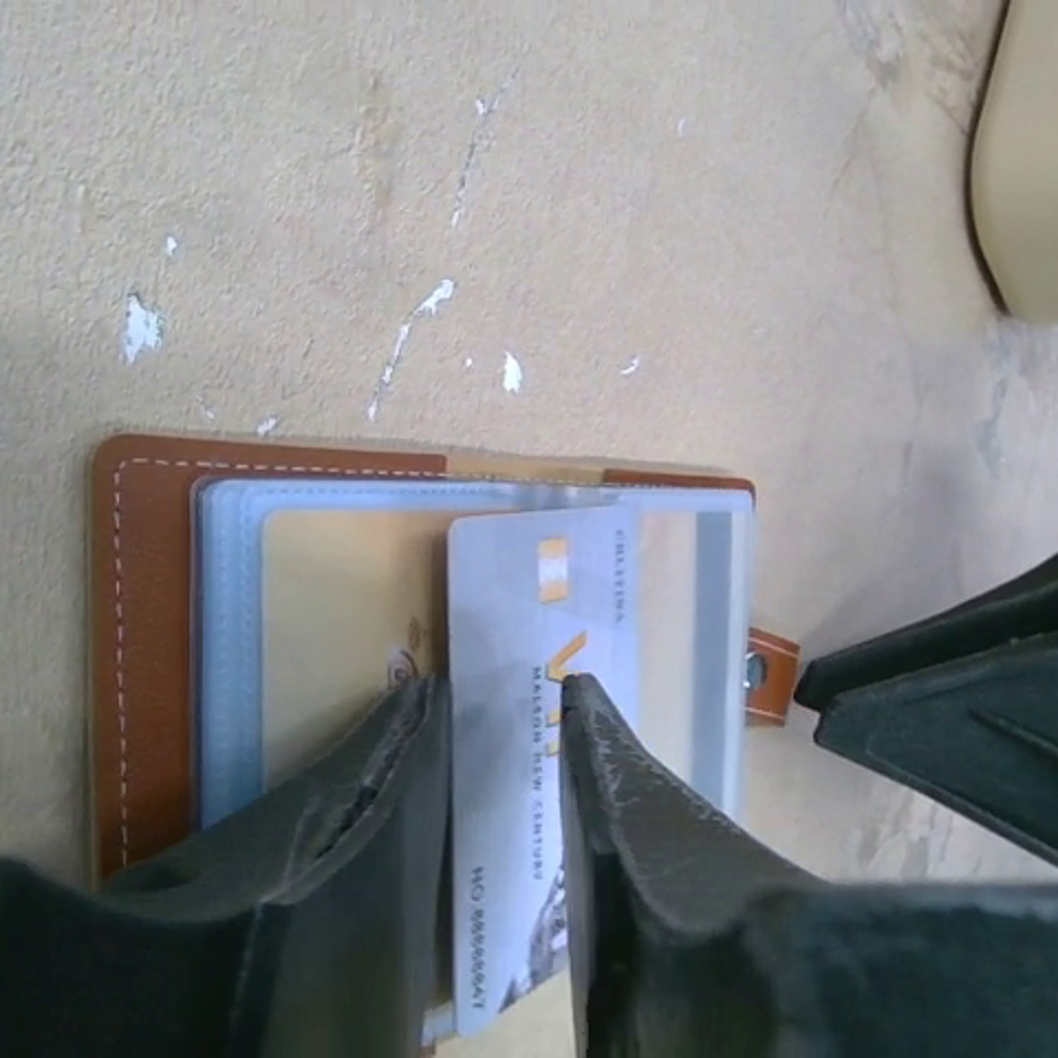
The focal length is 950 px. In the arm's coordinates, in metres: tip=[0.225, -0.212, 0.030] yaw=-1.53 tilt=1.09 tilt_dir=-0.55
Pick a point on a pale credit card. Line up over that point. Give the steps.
Pale credit card: pixel (538, 664)
Spot straight below the gripper: (453, 689)
Error right in the picture ≈ 0.020 m
Error up in the picture ≈ 0.002 m
Picture right, in the arm's axes = (cos(yaw), sin(yaw)) = (cos(-1.53), sin(-1.53)) = (0.041, -0.999)
Picture up, in the arm's axes = (-sin(yaw), cos(yaw)) = (0.999, 0.041)
Move = error right × picture right + error up × picture up = 0.020 × (0.041, -0.999) + 0.002 × (0.999, 0.041) = (0.003, -0.020) m
Target = tip + move = (0.225, -0.212) + (0.003, -0.020) = (0.228, -0.232) m
Distance to move = √(0.003² + (-0.020)²) = 0.02022 m
Lined up before the move (within 0.02 m)? 0.02022 ≥ 0.02, so no
